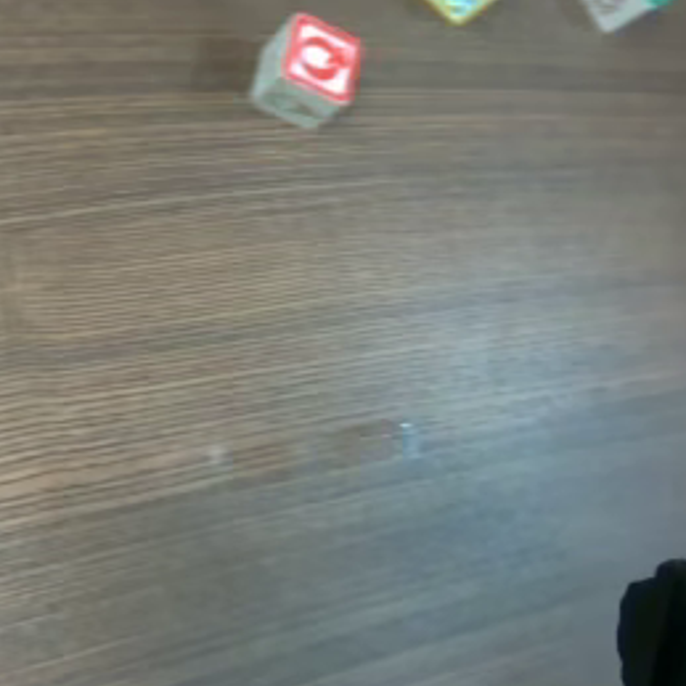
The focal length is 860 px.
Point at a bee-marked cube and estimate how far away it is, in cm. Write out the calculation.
Pixel: (313, 54)
Edge pixels: (286, 118), (331, 28)
Apparent size = √((331 - 286)² + (118 - 28)²) = 101 px
Real size ≈ 3.8 cm
Depth = focal length · real size / apparent size = 860 · 3.8 / 101 = 32.4 cm
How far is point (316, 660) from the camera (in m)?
0.321
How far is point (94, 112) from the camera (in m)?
0.324
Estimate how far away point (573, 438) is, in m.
0.383
